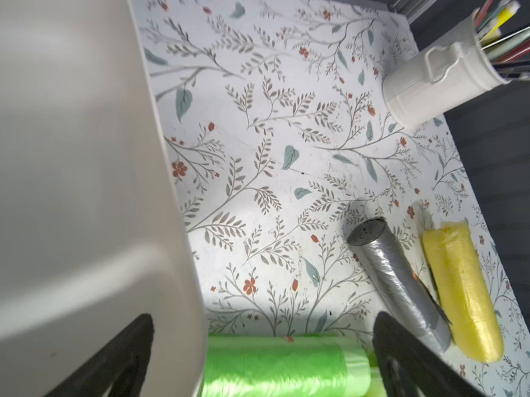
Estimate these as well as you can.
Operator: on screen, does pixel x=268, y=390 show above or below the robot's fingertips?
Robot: In the photo, pixel x=268, y=390 is below the robot's fingertips.
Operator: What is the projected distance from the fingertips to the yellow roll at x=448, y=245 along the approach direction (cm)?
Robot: 16 centimeters.
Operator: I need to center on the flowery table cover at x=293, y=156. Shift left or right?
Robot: Right.
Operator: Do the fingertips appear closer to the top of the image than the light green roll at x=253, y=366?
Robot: Yes.
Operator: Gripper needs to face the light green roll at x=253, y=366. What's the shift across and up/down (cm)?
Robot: 1 centimeter left and 7 centimeters down.
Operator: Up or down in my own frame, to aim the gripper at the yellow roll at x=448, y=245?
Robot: It's down.
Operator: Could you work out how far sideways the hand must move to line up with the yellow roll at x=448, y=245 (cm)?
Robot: 24 centimeters right.
